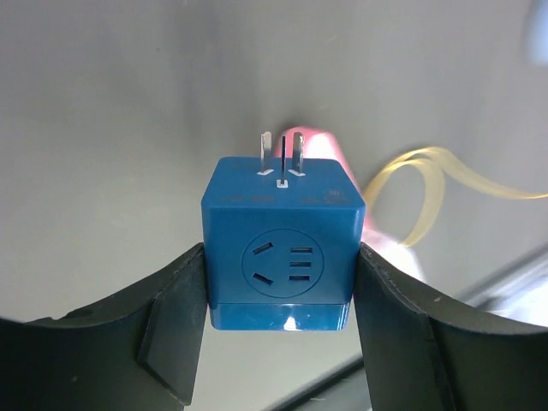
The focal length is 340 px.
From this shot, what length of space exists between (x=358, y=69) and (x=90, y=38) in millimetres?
186

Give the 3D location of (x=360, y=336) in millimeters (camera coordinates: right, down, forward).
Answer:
(31, 49, 126)

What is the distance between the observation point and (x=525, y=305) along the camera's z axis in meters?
0.692

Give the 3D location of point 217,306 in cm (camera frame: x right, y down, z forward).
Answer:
(-2.4, 4.0, 13.3)

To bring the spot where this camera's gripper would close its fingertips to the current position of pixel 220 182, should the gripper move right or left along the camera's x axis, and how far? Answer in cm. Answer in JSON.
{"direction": "left", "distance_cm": 2.3}

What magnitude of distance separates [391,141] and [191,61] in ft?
0.643

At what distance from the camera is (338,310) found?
136mm

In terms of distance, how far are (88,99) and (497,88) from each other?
1.266ft

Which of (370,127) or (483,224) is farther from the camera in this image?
(483,224)

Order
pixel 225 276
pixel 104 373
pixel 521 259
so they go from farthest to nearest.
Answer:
1. pixel 521 259
2. pixel 225 276
3. pixel 104 373

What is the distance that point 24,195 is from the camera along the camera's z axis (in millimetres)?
193

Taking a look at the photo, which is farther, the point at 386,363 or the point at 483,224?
the point at 483,224

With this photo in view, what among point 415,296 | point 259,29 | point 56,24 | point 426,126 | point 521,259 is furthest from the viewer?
point 521,259

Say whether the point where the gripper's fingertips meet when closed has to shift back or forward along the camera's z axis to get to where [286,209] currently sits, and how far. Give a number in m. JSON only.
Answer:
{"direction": "back", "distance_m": 0.035}

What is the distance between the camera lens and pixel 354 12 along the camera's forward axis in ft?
0.787

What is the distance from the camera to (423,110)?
315 mm

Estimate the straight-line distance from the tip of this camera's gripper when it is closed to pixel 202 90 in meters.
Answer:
0.124

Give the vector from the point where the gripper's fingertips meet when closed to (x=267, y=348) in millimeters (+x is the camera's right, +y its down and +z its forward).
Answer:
(-13, 136, 212)

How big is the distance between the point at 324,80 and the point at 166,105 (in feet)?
0.390

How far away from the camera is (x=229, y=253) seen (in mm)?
121

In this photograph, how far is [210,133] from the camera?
0.229 metres

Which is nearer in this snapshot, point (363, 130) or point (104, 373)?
point (104, 373)

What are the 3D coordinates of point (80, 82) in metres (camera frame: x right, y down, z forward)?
(-0.109, -0.068, 0.182)

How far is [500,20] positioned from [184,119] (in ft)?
1.016

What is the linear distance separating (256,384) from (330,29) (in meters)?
0.366

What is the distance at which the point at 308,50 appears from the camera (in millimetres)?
236

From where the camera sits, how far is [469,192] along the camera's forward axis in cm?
41.4
